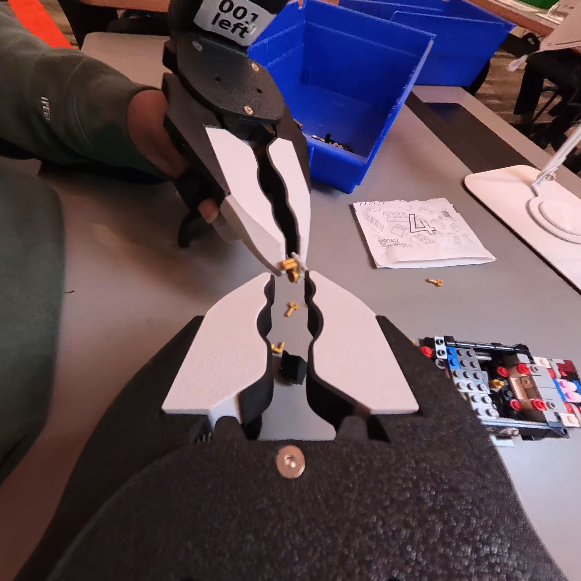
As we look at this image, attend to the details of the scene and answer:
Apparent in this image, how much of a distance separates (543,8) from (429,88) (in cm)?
187.8

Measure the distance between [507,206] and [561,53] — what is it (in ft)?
5.617

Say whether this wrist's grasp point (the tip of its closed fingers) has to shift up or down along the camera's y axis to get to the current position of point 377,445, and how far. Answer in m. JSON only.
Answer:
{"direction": "down", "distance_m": 0.041}

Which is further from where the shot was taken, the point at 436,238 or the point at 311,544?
the point at 436,238

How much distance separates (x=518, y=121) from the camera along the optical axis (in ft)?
6.036

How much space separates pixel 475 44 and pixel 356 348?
0.731m

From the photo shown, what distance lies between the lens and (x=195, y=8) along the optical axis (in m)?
0.132

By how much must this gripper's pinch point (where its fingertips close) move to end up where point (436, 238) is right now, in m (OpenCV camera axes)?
(0.160, -0.048, 0.122)

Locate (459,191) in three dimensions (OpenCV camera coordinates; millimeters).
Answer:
(235, -137, 339)

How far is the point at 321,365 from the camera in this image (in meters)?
0.075

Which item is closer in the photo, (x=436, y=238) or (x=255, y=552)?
(x=255, y=552)

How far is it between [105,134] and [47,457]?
0.798 ft

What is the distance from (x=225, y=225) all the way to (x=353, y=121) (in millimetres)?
361

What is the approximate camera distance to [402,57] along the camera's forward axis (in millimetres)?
381

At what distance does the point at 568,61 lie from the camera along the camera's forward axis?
1.161 m

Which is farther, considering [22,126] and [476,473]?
[22,126]

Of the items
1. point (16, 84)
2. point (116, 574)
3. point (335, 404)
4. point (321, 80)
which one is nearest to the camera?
point (116, 574)

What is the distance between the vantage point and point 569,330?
237 millimetres

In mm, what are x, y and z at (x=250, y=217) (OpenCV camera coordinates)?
(-23, -41, 139)

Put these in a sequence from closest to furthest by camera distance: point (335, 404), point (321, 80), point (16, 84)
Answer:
point (335, 404) → point (16, 84) → point (321, 80)

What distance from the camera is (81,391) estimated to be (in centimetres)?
16.3

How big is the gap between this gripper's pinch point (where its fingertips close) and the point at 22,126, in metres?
0.293

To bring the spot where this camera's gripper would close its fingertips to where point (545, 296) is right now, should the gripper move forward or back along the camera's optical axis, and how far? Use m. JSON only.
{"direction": "forward", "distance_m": 0.113}

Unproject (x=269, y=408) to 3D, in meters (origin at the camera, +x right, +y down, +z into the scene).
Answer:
(-0.015, 0.083, 0.171)

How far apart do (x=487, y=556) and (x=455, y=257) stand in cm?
26.8

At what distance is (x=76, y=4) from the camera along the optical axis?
0.592m

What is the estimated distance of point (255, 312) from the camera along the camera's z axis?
0.319 ft
